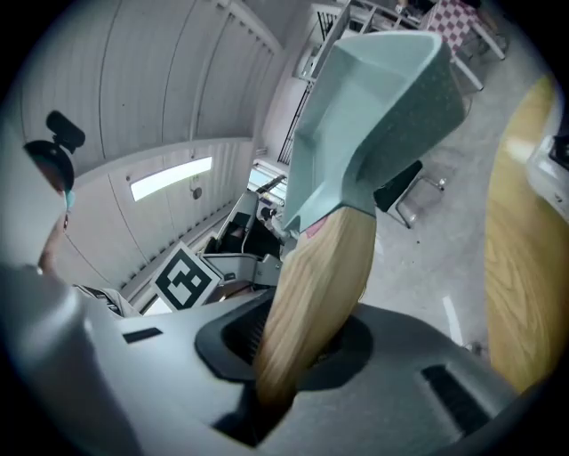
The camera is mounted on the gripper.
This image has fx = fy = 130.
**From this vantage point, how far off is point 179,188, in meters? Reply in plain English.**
Point 179,188 lies at roughly 1.823m from the camera.

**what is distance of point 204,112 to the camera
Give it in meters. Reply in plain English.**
Along the camera's viewing axis, point 204,112 is 1.457m out.

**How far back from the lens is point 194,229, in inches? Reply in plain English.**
The distance between the lens and point 194,229 is 104.9in.

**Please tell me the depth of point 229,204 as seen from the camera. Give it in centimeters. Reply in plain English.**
The distance from the camera to point 229,204 is 371.3cm.

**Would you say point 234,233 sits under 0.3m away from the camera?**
Yes.

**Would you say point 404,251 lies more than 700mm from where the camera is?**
Yes.

